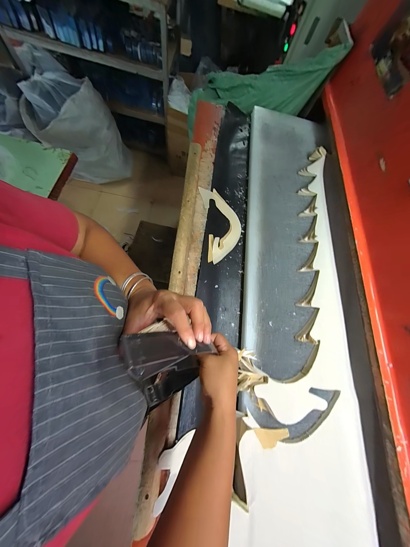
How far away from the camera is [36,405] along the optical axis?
132 millimetres

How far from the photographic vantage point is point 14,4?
0.895 metres

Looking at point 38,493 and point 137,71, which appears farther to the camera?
point 137,71

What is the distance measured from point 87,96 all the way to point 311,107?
144.6 centimetres

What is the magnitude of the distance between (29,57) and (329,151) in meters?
2.057

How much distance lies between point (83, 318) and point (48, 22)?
1.789m

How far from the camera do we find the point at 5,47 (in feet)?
3.774

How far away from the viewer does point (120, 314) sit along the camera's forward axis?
9.13 inches

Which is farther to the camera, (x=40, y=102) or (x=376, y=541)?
(x=40, y=102)

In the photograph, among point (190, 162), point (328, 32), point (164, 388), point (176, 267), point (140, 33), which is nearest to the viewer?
point (164, 388)

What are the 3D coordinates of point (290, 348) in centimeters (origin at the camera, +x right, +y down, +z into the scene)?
(22.8, 19.9, 45.8)

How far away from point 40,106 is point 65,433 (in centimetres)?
177.7

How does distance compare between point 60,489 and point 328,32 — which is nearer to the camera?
point 60,489

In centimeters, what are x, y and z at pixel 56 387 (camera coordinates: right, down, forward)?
(-12.3, 9.5, 14.3)

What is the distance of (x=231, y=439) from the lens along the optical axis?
0.743ft

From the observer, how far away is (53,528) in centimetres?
12.2

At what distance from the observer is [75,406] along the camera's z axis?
0.498 ft

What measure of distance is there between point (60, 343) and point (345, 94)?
110.6cm

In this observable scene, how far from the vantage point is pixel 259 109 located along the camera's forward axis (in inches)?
28.77

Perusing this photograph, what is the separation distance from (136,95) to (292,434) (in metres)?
2.134

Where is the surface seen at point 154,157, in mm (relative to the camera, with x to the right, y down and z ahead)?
(-486, -1107, 1653)

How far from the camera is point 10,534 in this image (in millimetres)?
107

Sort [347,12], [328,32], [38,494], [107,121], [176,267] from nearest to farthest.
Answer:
[38,494] → [176,267] → [347,12] → [328,32] → [107,121]
